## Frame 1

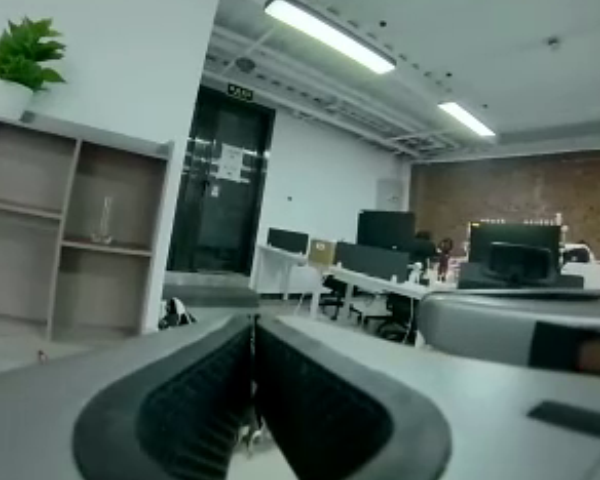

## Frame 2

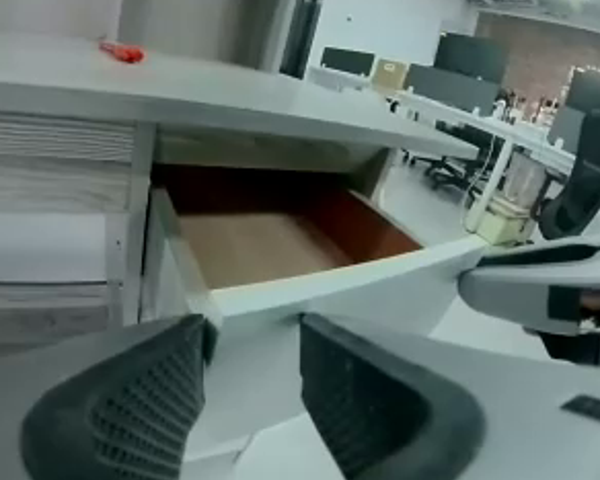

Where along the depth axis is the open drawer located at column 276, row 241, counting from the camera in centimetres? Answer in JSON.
{"value_cm": 26.1}

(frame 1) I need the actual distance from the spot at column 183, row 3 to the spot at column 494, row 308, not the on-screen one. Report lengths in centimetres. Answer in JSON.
{"value_cm": 120.5}

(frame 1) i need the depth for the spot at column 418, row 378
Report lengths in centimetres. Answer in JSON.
{"value_cm": 7.9}

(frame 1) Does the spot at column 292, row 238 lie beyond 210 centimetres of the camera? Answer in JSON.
{"value": true}

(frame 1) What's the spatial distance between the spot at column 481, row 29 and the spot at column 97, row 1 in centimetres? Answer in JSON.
{"value_cm": 281.1}

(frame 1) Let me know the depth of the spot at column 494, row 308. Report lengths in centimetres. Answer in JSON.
{"value_cm": 11.4}

